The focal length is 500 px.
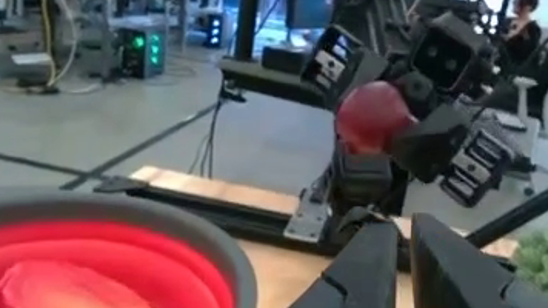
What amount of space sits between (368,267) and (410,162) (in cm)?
28.6

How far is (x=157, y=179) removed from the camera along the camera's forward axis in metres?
0.895

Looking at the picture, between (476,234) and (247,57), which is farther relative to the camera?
(247,57)

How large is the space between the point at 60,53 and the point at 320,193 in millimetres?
4580

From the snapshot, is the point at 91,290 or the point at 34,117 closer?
the point at 91,290

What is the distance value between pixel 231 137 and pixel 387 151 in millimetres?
3433

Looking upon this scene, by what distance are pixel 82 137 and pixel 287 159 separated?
1327 mm

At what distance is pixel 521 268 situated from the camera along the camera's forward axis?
1.884ft

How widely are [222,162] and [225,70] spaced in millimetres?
2039

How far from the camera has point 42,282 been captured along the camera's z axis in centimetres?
28.3

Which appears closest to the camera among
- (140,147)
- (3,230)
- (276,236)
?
(3,230)

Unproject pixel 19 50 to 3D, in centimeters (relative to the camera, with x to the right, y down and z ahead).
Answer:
(-225.8, -93.9, 485.0)

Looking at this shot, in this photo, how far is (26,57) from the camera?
4552 mm

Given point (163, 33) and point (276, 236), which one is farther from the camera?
point (163, 33)

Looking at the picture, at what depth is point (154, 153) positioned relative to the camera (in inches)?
130.69

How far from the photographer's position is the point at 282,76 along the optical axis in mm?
1188

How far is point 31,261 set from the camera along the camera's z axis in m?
0.298

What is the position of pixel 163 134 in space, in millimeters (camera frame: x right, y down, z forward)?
(-750, -136, 3649)

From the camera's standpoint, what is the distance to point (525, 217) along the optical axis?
0.621 meters

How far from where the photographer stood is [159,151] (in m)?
3.358

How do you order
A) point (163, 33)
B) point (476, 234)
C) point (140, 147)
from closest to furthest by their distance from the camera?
1. point (476, 234)
2. point (140, 147)
3. point (163, 33)

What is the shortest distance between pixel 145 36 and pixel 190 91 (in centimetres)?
75.0

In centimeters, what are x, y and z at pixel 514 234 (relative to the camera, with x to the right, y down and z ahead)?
(39.6, 13.4, 77.2)
